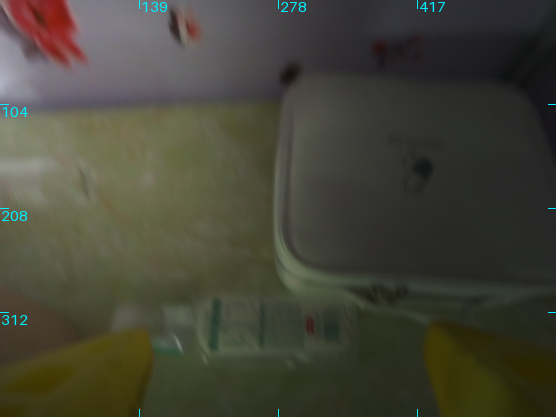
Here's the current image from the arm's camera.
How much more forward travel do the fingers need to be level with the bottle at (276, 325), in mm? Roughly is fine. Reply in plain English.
About 135 millimeters.
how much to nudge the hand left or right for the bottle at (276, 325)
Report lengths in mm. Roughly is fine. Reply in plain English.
5 millimeters to the left, more or less.
